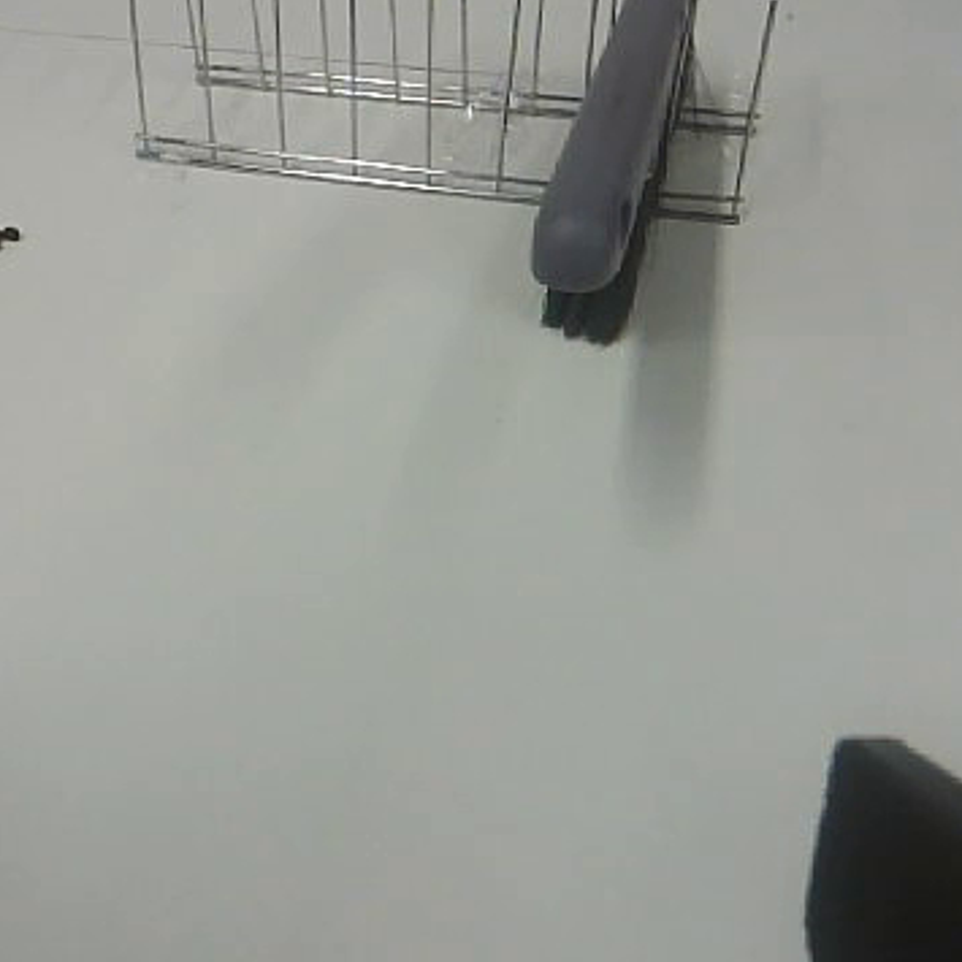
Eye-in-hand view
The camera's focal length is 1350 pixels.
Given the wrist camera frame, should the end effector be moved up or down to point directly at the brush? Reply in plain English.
Go up.
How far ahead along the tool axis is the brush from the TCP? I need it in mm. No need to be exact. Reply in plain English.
Roughly 398 mm ahead of the tips.
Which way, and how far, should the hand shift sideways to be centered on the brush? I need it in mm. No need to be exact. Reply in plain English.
Roughly 90 mm to the right for the brush.
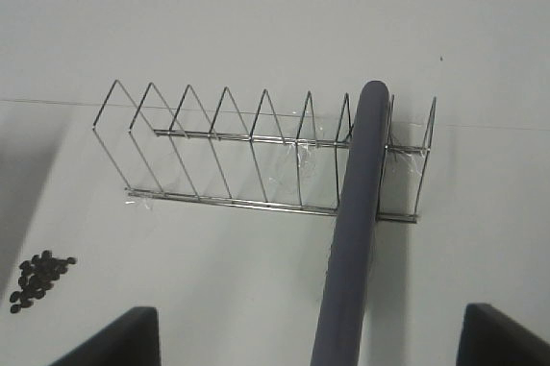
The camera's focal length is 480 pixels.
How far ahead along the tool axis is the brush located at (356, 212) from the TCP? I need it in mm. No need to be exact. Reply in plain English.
Roughly 238 mm ahead of the tips.
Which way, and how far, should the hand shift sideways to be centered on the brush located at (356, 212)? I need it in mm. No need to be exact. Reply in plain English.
Roughly 41 mm to the right for the brush located at (356, 212).
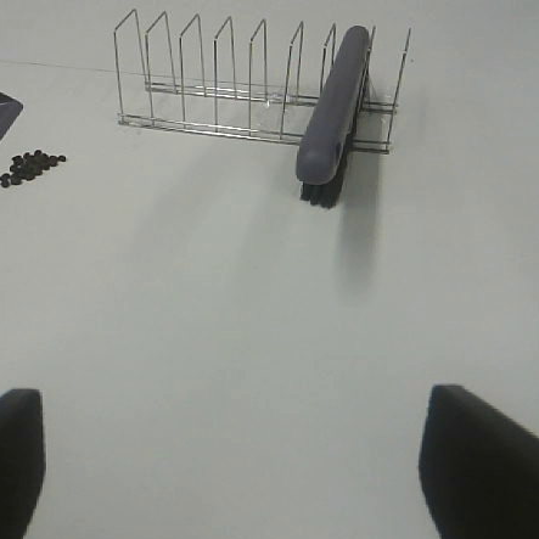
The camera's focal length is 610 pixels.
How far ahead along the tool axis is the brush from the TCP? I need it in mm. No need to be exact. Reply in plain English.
Roughly 386 mm ahead of the tips.
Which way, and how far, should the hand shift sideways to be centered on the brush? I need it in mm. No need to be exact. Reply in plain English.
Roughly 89 mm to the right for the brush.
